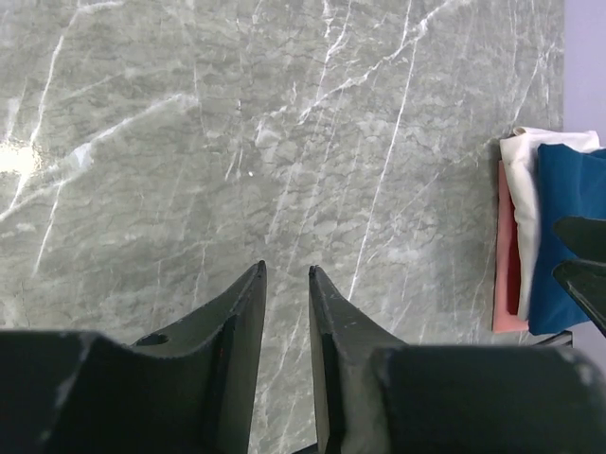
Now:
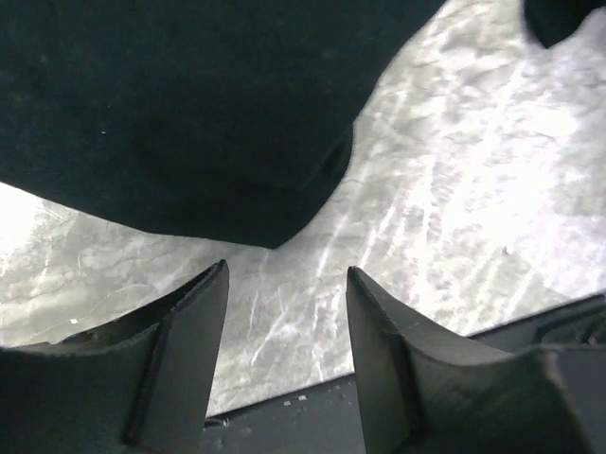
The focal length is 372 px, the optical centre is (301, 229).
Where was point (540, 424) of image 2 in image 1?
on the gripper
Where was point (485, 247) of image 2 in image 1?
hidden
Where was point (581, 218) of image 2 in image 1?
[444, 315]
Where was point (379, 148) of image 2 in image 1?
[281, 287]
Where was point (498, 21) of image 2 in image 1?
[347, 203]
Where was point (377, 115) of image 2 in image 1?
[277, 267]
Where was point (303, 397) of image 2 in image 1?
out of view
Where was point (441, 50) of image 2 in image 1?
[314, 224]
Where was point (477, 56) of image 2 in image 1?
[338, 224]
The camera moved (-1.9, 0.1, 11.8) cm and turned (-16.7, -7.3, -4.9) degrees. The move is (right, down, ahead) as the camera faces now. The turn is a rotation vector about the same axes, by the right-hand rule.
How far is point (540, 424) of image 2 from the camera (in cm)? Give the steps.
Match in image 1: it moves with the camera, so can't triangulate
Depth: about 3.5 cm
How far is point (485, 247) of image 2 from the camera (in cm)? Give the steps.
Match in image 1: hidden, so can't triangulate
Depth: about 28.0 cm
